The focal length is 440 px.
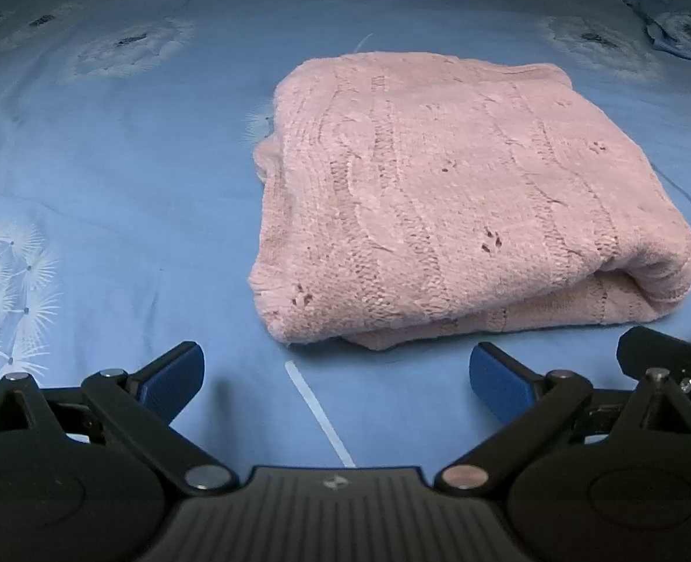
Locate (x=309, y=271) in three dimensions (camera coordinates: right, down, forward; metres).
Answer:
(-0.013, -0.003, 0.162)

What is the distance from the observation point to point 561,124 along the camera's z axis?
0.201m

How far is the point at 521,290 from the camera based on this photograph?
0.160 m

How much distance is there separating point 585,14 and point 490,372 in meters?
0.646

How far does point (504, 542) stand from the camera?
0.048 metres

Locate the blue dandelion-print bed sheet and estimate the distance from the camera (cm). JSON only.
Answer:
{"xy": [76, 160], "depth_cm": 28.9}

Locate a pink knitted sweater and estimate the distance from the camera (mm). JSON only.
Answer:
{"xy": [455, 195], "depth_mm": 173}

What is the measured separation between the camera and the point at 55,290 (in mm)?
211

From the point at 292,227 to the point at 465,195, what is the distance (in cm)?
7.2

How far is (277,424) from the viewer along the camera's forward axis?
0.561 ft

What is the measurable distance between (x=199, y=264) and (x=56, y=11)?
797mm

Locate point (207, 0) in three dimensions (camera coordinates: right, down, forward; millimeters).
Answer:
(-203, -409, 525)

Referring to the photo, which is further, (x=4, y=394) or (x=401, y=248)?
(x=401, y=248)

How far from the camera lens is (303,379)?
18.3cm

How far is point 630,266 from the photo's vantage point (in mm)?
161

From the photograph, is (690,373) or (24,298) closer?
(690,373)

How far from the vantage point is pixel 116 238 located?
0.771 feet

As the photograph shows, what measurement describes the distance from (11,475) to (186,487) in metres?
0.030

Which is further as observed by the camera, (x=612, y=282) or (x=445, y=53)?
(x=445, y=53)
